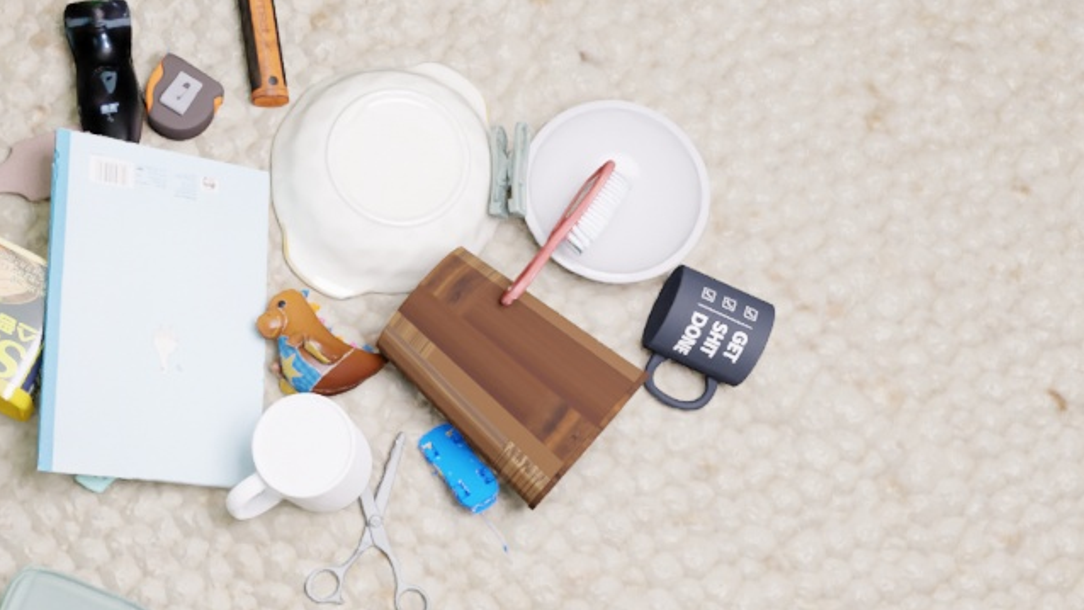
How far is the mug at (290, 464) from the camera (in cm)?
113.3
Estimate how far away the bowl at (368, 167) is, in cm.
121.1
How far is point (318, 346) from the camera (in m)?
1.155
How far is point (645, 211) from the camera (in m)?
1.210
